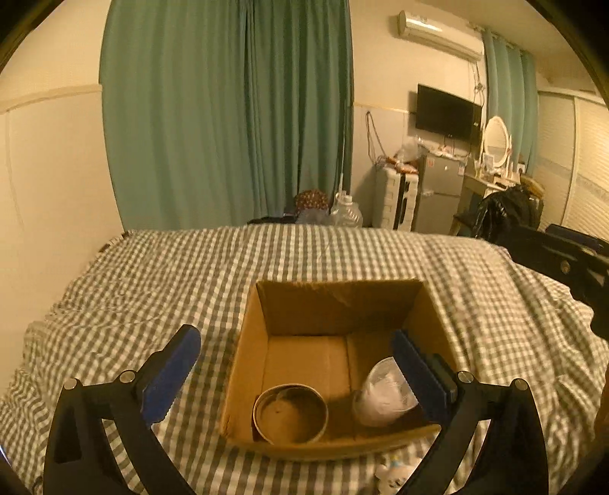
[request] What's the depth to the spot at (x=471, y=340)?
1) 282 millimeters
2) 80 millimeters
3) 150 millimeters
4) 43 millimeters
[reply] 1
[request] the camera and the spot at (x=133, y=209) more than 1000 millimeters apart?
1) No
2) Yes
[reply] 1
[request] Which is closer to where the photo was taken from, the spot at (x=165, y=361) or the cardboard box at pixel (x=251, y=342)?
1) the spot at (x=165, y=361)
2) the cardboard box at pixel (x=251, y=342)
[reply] 1
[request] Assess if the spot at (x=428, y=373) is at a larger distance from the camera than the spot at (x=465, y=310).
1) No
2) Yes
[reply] 1
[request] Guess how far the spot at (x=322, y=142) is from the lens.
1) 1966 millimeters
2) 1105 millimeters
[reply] 1
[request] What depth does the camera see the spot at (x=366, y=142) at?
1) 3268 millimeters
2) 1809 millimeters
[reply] 2
